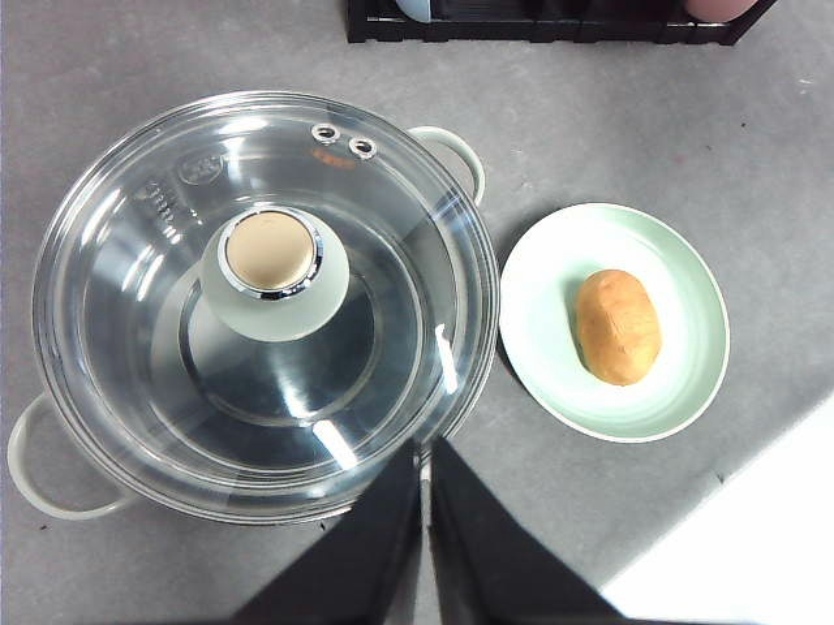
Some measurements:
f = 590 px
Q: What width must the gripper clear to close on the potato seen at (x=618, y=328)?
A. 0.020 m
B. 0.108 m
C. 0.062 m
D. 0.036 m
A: C.
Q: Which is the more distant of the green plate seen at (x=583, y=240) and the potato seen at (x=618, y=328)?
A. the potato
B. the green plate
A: B.
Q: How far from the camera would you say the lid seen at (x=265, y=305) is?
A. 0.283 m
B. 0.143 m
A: A.
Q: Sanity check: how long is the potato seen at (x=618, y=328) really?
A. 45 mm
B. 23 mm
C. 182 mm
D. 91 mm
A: D.
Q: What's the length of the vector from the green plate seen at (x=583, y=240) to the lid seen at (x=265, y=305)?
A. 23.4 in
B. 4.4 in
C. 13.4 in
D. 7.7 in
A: C.
